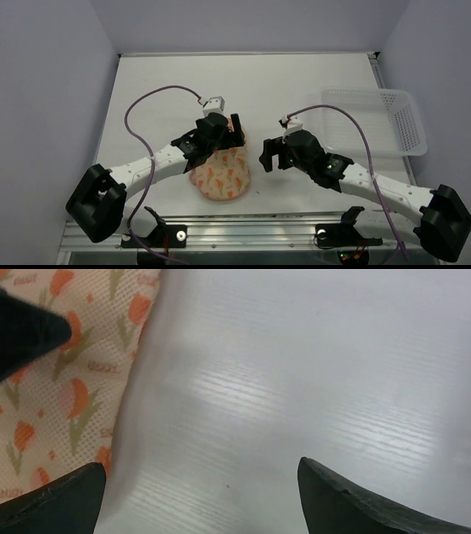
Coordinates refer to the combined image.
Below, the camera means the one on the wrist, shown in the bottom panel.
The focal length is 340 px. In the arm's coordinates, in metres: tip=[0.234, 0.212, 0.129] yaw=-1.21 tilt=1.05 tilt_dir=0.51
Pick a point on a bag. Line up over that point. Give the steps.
Bag: at (48, 406)
Spot straight below the gripper: (242, 472)
Gap right in the image ≈ -0.133 m
Gap up in the image ≈ 0.048 m
Image right, in the arm's axes = (cos(yaw), sin(yaw)) = (cos(-1.21), sin(-1.21)) = (0.353, -0.936)
Image up, in the arm's axes = (-sin(yaw), cos(yaw)) = (0.936, 0.353)
Move = gap right · image right + gap up · image up = -0.133 · (0.353, -0.936) + 0.048 · (0.936, 0.353) = (-0.002, 0.141) m
Target = tip + move = (0.234, 0.212) + (-0.002, 0.141) = (0.232, 0.353) m
Length of the move = √((-0.002)² + 0.141²) = 0.141 m
Lined up already (within 0.02 m)? 0.141 ≥ 0.02, so no
